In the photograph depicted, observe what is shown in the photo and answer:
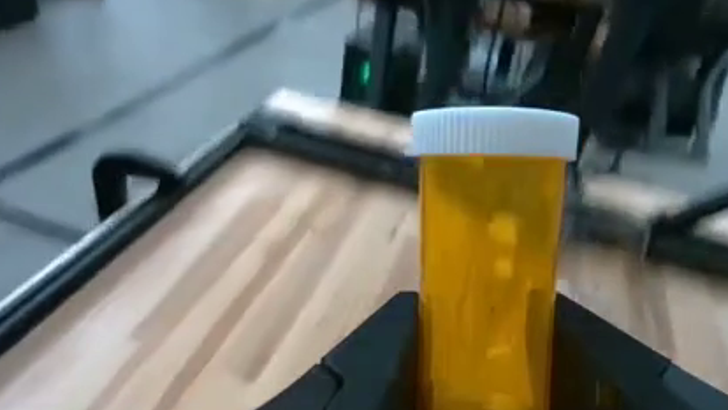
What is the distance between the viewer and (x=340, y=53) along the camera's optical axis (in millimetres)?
3687

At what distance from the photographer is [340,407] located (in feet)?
0.21

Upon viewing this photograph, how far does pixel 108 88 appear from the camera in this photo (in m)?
2.94

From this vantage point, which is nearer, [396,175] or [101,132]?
[396,175]

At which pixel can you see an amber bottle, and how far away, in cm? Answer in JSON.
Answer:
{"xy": [484, 322], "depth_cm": 8.3}

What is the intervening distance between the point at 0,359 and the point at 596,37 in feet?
1.56

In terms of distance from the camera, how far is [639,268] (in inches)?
25.08

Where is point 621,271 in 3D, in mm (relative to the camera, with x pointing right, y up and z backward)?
(300, -78, -630)

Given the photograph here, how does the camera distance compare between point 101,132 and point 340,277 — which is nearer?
point 340,277

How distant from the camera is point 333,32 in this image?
4029mm

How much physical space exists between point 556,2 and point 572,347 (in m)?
0.22

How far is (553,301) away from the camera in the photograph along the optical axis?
0.09 m

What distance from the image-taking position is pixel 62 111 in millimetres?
2692

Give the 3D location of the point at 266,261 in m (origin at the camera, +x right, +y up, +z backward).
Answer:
(-0.096, -0.057, -0.589)

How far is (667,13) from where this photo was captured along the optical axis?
0.777 ft

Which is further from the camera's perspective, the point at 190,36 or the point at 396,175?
the point at 190,36

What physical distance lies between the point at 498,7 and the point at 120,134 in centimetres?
257.8

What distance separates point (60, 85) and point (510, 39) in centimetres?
306.3
